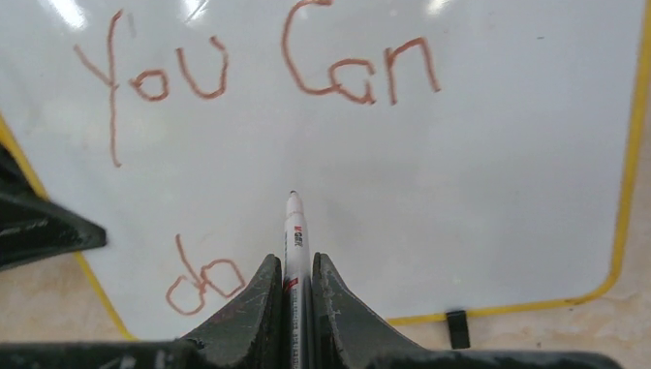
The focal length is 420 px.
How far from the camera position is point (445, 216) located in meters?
0.25

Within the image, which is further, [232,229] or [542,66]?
[232,229]

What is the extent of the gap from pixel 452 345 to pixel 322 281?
0.21m

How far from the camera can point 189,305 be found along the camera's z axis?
1.011 feet

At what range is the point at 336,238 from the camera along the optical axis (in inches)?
10.43

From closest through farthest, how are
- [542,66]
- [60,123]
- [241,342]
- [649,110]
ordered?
[241,342] < [542,66] < [60,123] < [649,110]

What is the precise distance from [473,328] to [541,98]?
0.561 feet

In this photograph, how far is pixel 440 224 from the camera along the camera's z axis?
0.26m

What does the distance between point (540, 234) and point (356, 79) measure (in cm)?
14.6

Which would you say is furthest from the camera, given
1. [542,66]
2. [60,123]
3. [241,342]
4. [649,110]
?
[649,110]

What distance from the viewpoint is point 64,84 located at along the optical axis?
0.23 m

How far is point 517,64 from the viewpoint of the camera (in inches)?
8.38

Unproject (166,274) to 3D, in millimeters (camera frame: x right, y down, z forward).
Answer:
(-115, 65, 295)

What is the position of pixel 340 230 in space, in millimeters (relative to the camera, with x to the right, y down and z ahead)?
(9, 29, 262)

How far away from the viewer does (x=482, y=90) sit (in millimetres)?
219

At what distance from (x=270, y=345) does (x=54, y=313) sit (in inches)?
14.97

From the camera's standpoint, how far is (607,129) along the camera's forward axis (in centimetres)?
22.5

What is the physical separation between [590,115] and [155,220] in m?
0.26

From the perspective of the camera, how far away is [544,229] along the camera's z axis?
254 millimetres

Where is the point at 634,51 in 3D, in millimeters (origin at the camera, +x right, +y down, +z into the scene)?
(148, -63, 207)

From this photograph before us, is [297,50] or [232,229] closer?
[297,50]

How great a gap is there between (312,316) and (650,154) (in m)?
0.36
